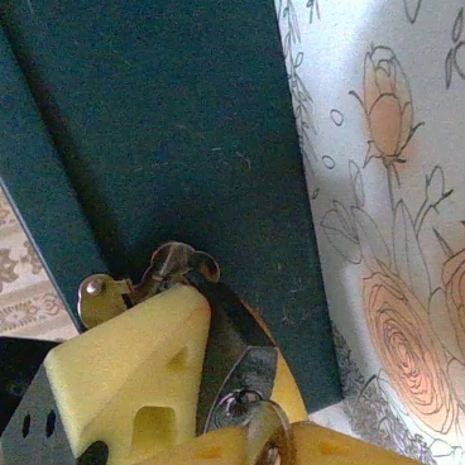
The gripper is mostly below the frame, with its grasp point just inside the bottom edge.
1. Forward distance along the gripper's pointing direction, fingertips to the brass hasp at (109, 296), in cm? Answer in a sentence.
The brass hasp at (109, 296) lies ahead of the gripper tips, along the gripper axis, by 4.1 centimeters.
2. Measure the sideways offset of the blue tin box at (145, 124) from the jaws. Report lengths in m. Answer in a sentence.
To line the gripper up with the blue tin box at (145, 124), it needs to move 0.029 meters to the left.
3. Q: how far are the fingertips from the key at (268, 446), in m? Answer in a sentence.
Distance from the claw tips to the key at (268, 446) is estimated at 0.007 meters.
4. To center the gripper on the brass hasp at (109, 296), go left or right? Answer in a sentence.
With the gripper as reference, the brass hasp at (109, 296) sits to the left.
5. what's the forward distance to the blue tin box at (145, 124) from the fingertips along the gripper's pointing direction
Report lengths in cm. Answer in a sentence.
The axial distance from the jaws to the blue tin box at (145, 124) is 5.3 centimeters.
